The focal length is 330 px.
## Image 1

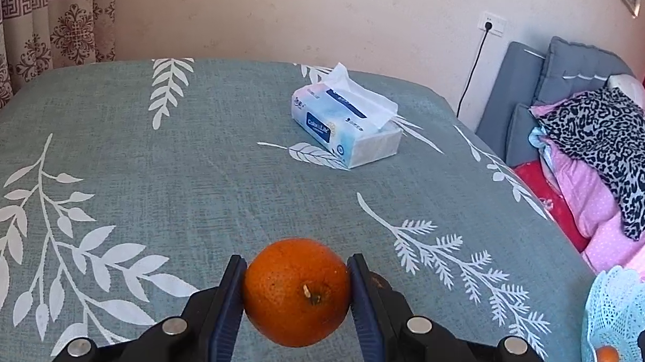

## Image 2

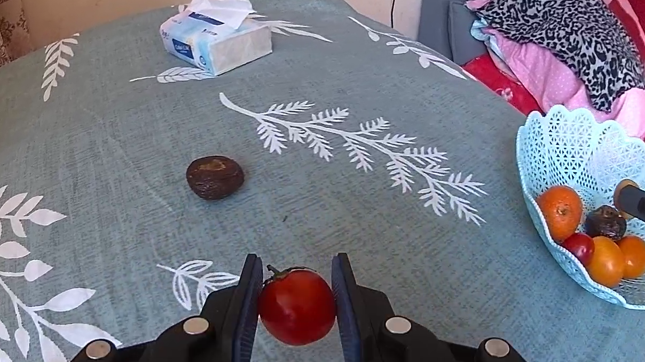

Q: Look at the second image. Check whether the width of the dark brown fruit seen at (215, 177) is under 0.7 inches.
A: nope
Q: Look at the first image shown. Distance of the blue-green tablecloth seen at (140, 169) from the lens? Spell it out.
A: thirteen inches
